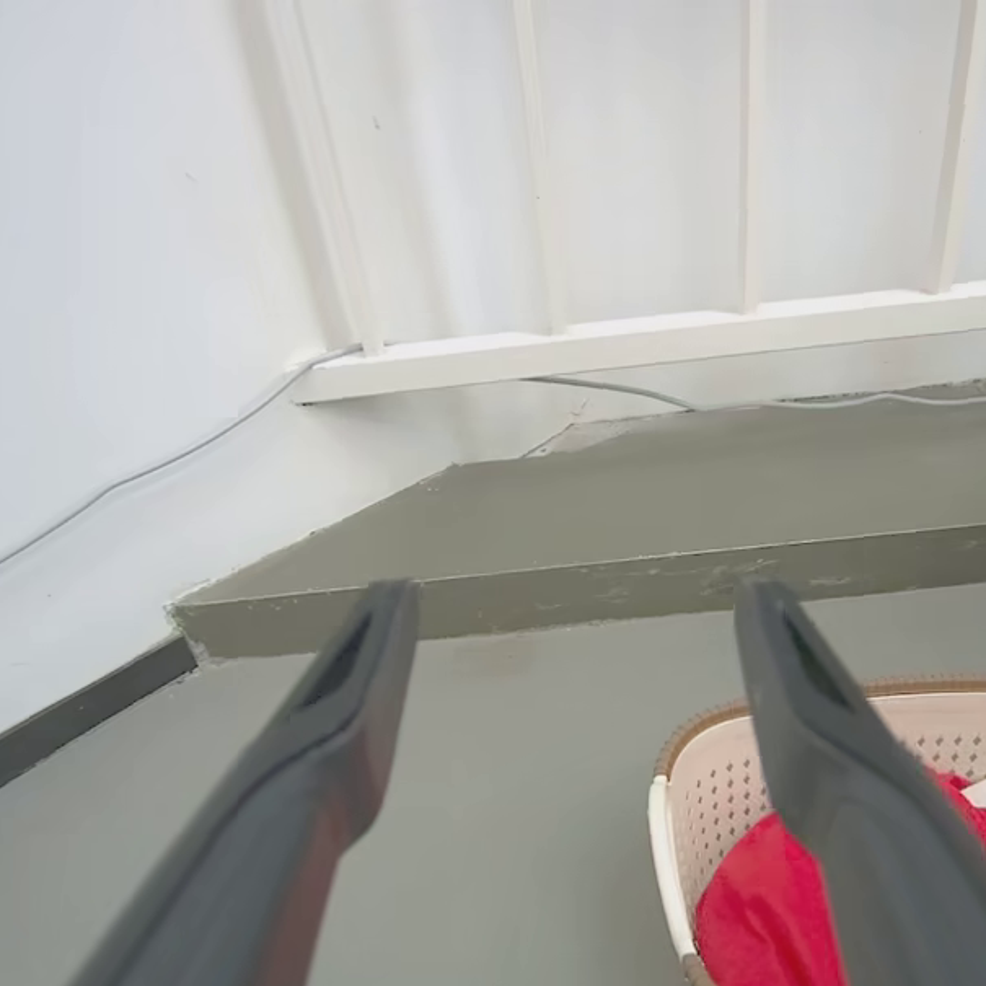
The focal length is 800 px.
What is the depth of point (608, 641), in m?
0.808
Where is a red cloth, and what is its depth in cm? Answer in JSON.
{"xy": [765, 923], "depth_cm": 49.2}
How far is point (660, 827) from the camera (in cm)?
44.3
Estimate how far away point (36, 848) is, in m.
0.674
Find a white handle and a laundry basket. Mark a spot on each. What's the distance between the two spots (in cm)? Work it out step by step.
White handle: at (655, 801), depth ≈ 46.2 cm
Laundry basket: at (981, 727), depth ≈ 53.5 cm
Difference across the image ≈ 23.3 cm
Depth difference = 53.5 − 46.2 = 7.3 cm
Distance = √(difference across the image² + depth difference²) = √(23.3² + 7.3²) = 24.4 cm
